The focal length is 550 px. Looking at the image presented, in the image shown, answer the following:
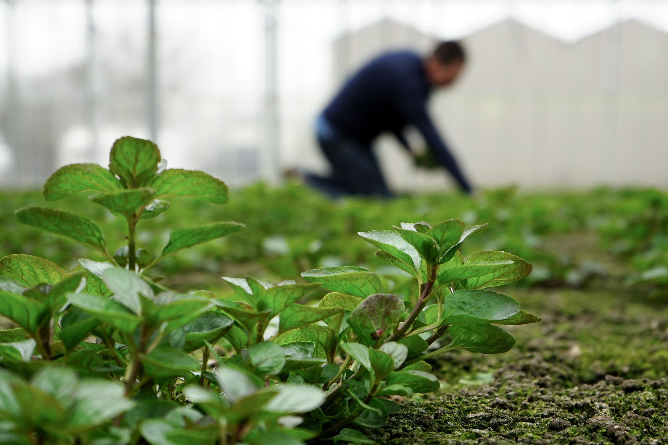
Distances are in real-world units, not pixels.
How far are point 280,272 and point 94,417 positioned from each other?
102cm

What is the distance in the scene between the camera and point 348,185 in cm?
536

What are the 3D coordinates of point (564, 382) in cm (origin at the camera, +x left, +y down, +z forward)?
(-37, 26, 88)

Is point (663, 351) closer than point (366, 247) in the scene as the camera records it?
Yes

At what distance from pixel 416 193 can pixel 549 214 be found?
175 inches

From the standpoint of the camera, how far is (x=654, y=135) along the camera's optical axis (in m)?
10.3

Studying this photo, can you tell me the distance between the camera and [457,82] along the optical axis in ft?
32.1

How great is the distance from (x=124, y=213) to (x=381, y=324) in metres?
0.27

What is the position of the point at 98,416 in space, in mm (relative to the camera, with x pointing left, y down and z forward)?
(153, 126, 356)

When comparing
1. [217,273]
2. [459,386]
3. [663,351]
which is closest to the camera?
[459,386]

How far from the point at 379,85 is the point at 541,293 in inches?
136

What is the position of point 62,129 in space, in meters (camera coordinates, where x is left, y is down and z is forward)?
(4.25, -1.46, 8.59)

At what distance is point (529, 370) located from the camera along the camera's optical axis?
0.92 metres

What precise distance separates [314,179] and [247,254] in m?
3.46

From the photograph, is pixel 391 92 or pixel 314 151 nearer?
pixel 391 92

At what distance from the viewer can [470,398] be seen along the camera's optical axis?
2.52 feet

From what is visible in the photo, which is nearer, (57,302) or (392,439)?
(57,302)

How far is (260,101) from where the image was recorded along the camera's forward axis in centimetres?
889

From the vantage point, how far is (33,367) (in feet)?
1.47

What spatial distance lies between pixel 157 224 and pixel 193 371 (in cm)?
197

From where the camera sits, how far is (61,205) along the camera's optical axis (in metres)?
3.17

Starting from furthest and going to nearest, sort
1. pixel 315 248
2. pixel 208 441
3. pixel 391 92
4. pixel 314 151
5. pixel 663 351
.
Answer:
pixel 314 151
pixel 391 92
pixel 315 248
pixel 663 351
pixel 208 441

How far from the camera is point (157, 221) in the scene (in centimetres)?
249
